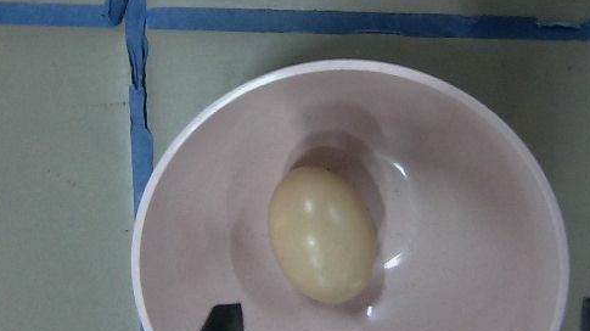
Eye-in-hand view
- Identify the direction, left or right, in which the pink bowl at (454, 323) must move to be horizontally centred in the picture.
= left
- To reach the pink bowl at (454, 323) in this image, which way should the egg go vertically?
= down
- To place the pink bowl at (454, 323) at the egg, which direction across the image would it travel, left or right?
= left
